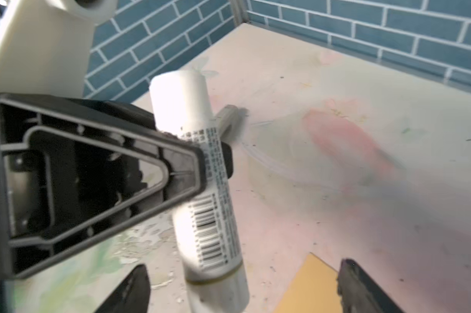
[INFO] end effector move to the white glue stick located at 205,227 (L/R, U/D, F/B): 12 mm to the left / 13 mm up / 9 mm forward.
